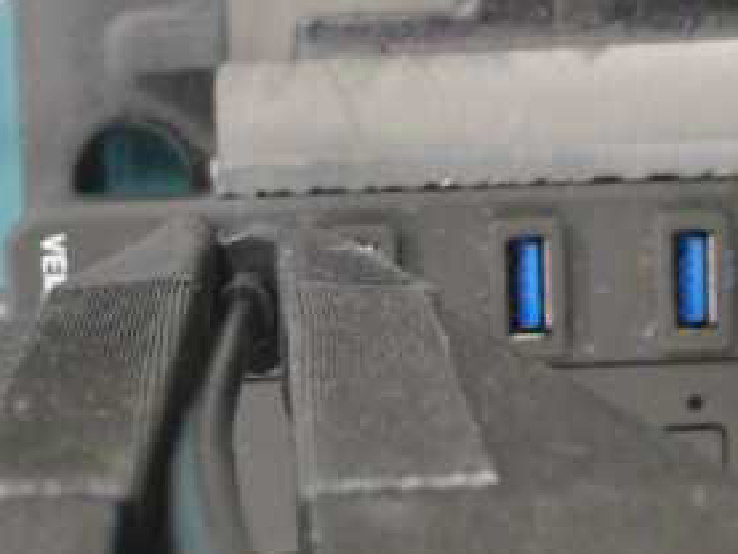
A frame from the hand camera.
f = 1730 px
the surface at (598,54) depth estimate (cm)	22
est. distance the surface at (598,54) to the surface at (310,78) (cm)	4
3D dist the surface at (454,70) to the surface at (536,350) (cm)	4
the surface at (536,350) depth value (cm)	22
